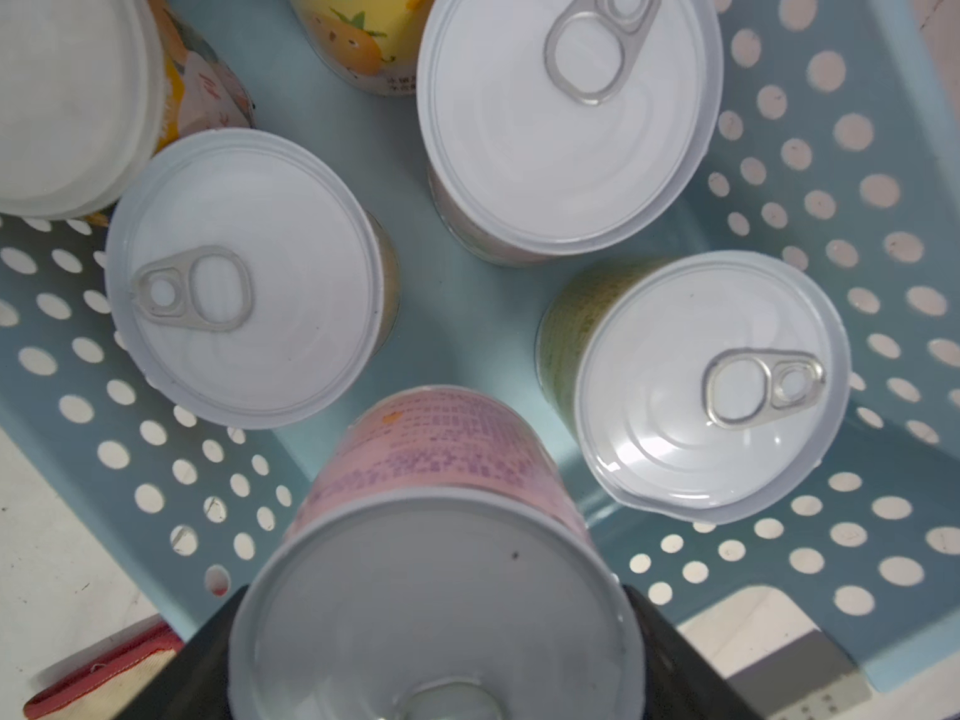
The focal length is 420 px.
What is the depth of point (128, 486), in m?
0.117
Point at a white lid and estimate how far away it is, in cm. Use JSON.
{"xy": [237, 192], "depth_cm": 11.2}
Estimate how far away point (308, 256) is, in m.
0.116
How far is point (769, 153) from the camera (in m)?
0.122
